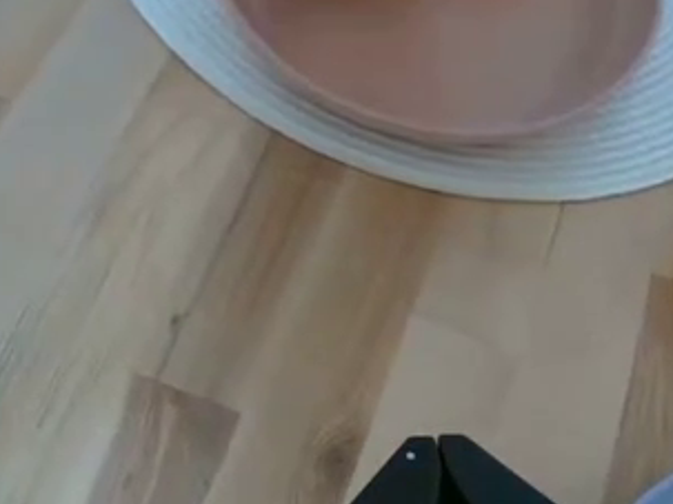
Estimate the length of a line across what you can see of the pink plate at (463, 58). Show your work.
Actual size ≈ 16.4 cm
Opposite edges: (254, 41), (649, 41)
Size in pixels = 649 − 254 = 395 px
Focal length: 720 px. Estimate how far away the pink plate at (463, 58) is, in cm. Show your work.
Distance from the camera = focal length × actual size / size in pixels = 720 × 16.4 / 395 = 29.9 cm
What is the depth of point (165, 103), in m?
0.289
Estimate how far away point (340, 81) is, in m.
0.285
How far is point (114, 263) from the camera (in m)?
0.263
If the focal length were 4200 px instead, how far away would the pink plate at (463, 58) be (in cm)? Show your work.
Distance from the camera = focal length × actual size / size in pixels = 4200 × 16.4 / 395 = 174.4 cm
